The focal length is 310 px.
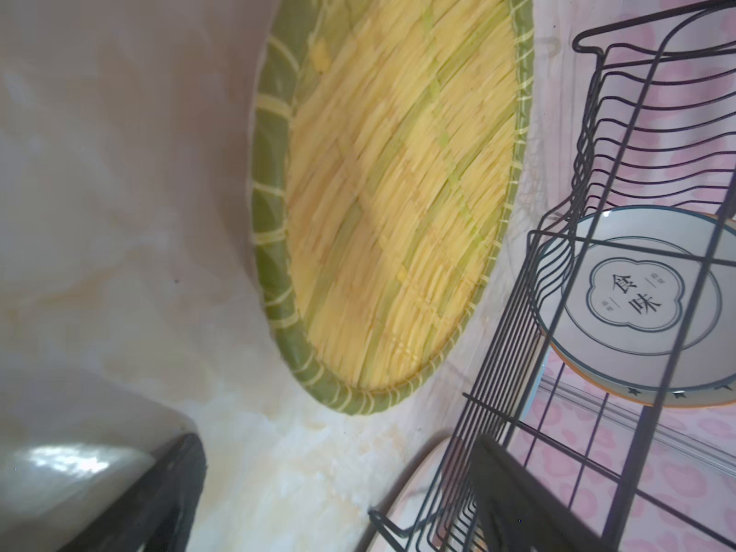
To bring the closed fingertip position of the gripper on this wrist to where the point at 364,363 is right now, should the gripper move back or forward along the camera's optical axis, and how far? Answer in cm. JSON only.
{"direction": "forward", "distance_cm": 3.8}

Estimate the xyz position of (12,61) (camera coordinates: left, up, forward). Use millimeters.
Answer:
(59, 33, 45)

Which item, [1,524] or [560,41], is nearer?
[1,524]

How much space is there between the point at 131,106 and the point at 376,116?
7.3 cm

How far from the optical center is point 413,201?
0.454ft

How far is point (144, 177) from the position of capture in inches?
2.51

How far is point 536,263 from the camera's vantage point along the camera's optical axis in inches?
15.75

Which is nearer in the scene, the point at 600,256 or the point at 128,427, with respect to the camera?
the point at 128,427

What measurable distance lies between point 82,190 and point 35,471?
5.9 cm

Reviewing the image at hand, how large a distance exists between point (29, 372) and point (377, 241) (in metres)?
0.105

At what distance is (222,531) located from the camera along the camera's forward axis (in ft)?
0.361

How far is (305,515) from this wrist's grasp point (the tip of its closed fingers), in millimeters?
87

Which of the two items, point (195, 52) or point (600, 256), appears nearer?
point (195, 52)

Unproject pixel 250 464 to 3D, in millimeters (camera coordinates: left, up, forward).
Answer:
(45, -67, 112)

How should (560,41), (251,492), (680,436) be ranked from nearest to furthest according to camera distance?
(251,492)
(560,41)
(680,436)

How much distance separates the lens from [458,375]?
0.952 ft

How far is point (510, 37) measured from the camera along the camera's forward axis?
0.158m

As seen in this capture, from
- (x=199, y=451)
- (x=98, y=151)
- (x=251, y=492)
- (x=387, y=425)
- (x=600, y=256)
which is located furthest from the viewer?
(x=600, y=256)

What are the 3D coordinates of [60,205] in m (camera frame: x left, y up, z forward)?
(0.060, 0.013, 0.054)

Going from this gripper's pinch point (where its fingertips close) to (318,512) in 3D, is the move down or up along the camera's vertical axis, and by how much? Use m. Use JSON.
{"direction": "down", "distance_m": 0.066}

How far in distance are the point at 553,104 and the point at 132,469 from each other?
36.6 cm

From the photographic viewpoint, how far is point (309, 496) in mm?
150

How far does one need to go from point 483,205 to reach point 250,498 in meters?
0.182

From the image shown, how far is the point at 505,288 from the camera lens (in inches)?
13.41

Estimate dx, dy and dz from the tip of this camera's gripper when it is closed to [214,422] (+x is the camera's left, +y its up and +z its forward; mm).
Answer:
(38, 6, 2)

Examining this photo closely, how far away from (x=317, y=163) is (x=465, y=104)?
0.092 m

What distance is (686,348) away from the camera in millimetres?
359
